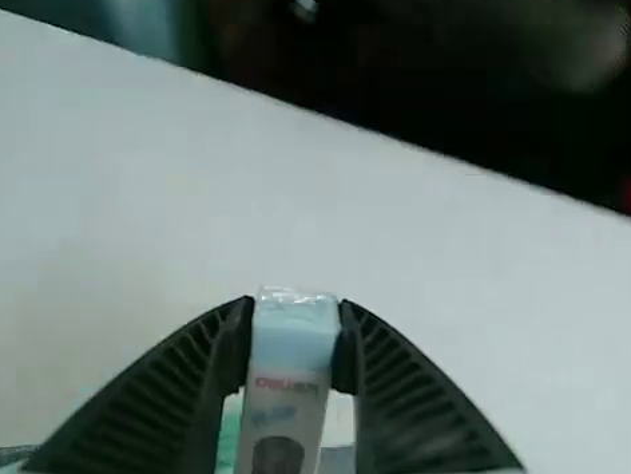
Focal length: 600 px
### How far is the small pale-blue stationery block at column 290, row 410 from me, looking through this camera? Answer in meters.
0.132 meters

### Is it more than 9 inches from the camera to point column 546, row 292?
yep

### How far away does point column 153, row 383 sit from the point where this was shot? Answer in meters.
0.098 meters

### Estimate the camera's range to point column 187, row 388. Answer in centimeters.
9.7 centimeters

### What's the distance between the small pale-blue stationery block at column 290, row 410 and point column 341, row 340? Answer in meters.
0.022 meters

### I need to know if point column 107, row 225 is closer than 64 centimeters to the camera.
yep

